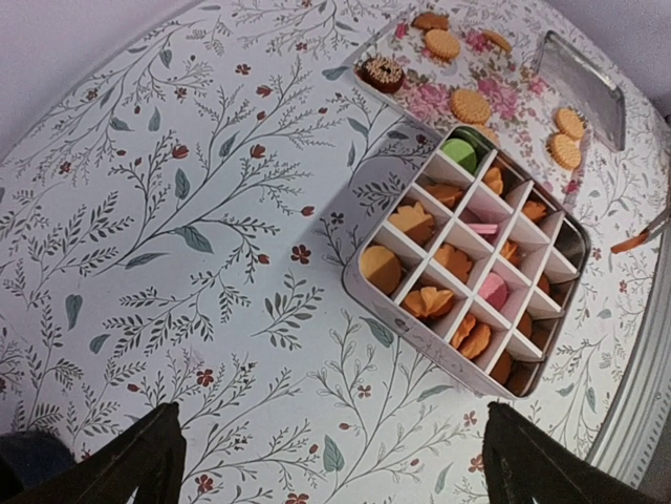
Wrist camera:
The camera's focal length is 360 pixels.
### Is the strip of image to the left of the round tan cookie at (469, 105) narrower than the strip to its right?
no

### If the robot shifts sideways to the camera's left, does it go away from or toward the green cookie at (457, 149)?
away from

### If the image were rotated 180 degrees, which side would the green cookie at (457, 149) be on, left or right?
left

